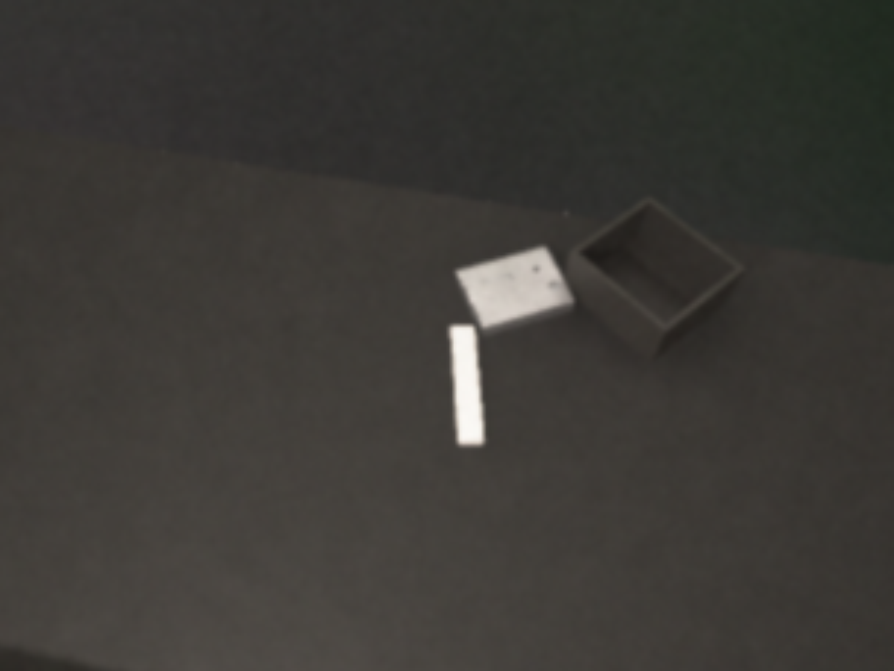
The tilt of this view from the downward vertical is 35°.
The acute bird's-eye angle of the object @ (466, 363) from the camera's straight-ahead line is 4°.
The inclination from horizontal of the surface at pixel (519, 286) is 2°.
